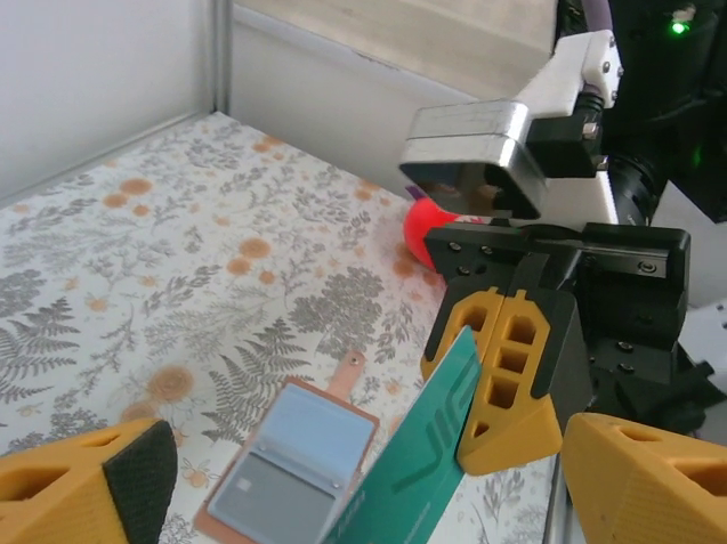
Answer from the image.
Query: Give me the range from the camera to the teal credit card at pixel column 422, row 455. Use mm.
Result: Somewhere near 140 mm.
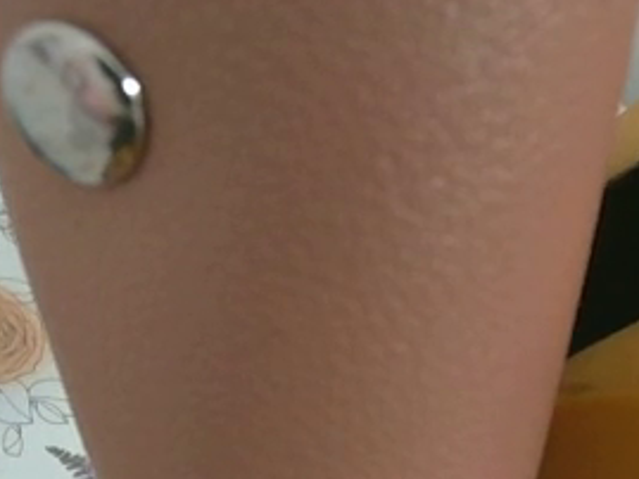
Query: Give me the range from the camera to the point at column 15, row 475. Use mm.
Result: Somewhere near 270 mm.
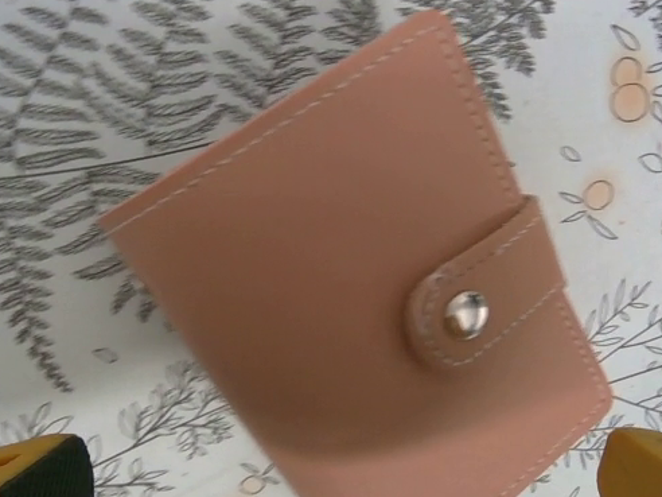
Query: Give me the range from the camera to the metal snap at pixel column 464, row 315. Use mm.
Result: Somewhere near 104 mm.
